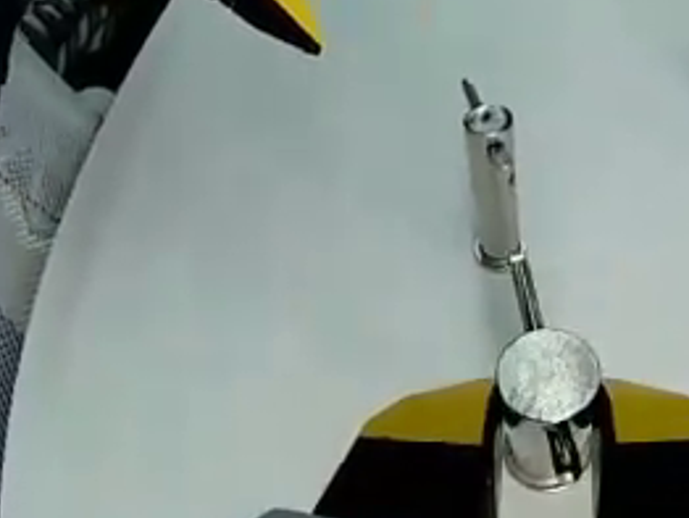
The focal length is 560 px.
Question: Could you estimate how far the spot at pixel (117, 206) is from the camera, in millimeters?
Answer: 261 millimeters.

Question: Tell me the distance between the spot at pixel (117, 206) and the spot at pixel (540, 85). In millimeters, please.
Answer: 213 millimeters.

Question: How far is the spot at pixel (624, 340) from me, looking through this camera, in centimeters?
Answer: 15.8 centimeters.

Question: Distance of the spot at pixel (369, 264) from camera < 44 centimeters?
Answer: Yes.

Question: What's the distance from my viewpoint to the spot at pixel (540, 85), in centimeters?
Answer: 23.5 centimeters.

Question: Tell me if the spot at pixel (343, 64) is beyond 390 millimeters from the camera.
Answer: No.

